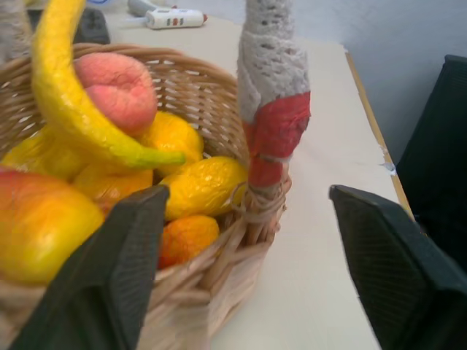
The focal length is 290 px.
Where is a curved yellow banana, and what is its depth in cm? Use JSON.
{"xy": [69, 102], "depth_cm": 15.3}
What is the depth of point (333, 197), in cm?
10.0
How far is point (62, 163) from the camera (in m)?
0.200
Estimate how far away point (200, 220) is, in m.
0.186
